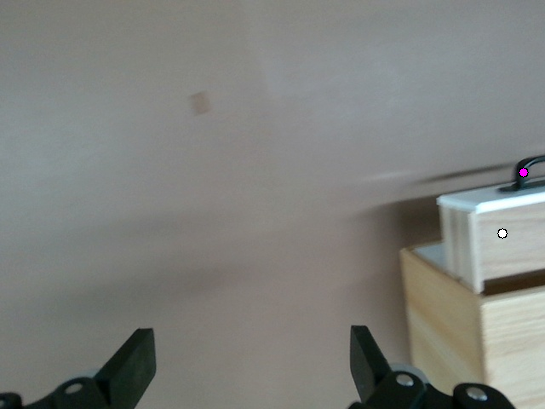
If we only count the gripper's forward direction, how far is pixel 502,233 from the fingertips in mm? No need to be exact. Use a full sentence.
Along where the gripper points, the separation between its tips and pixel 502,233 is 245 mm.
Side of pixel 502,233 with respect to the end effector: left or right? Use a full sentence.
With the gripper as reference, pixel 502,233 sits to the right.
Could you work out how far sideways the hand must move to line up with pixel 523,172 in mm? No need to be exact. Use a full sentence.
The arm's lateral step to align the jaws with pixel 523,172 is 298 mm right.
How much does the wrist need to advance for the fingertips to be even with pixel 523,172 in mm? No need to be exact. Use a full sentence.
For the fingertips to be even with pixel 523,172, the arm must advance 224 mm.
